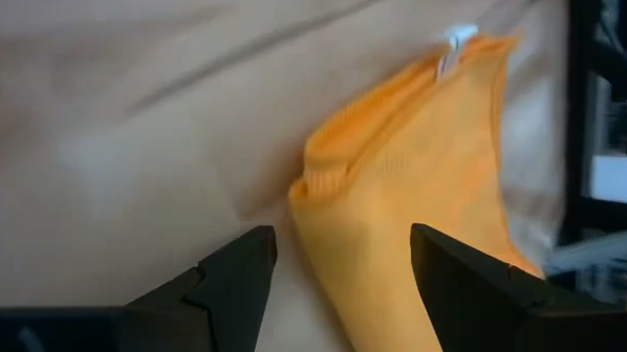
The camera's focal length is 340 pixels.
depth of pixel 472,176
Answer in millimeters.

Around 221 mm

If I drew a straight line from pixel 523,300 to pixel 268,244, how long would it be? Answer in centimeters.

Around 6.4 cm

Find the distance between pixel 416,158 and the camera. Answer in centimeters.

Around 17.7 cm

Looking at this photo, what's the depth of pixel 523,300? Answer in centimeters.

Around 6.0 cm

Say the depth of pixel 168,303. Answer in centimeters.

Around 5.9 cm

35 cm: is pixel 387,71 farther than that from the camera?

No

